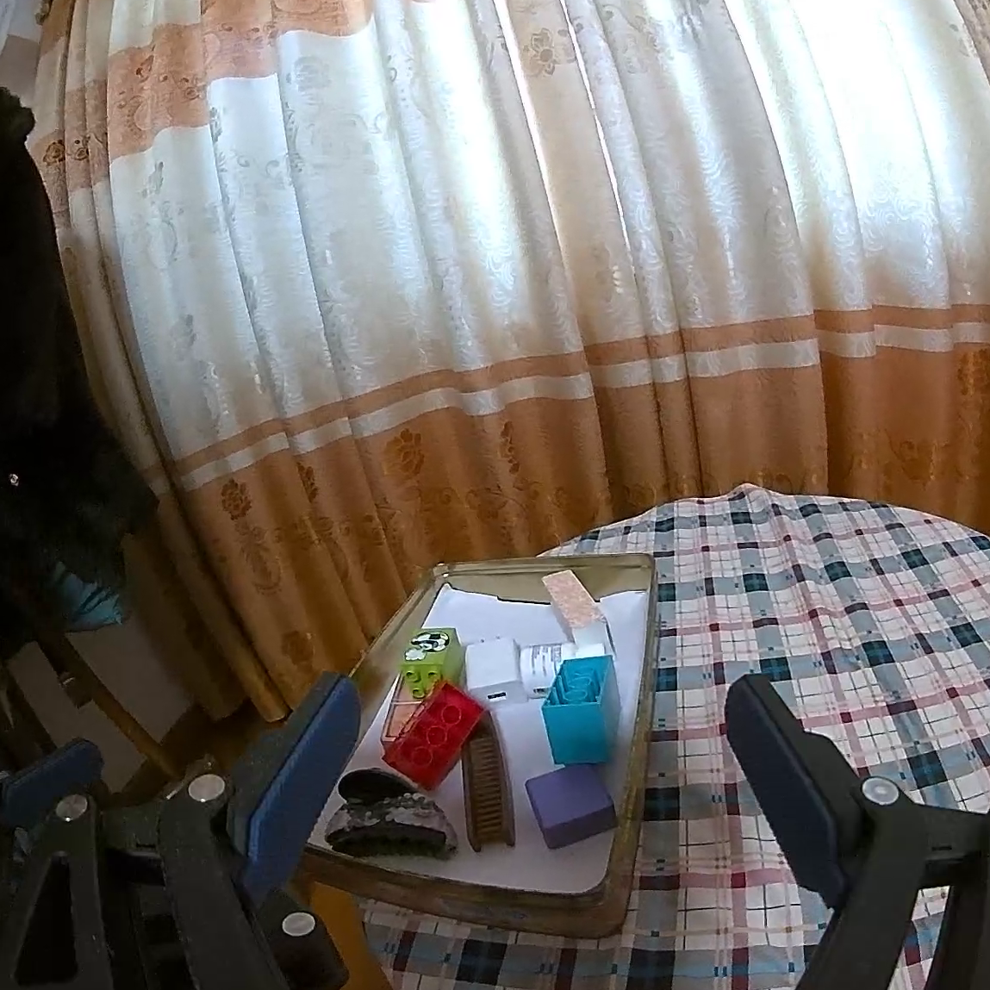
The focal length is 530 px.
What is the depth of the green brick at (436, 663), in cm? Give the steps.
Physical size ~ 4.2 cm
Edges: (401, 663), (463, 663)
Size in pixels = 463 - 401 = 62 px
Depth = focal length * physical size / size in pixels = 530 * 4.2 / 62 = 35.9 cm
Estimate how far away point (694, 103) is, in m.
0.485
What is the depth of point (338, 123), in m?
0.584
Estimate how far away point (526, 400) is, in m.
0.768
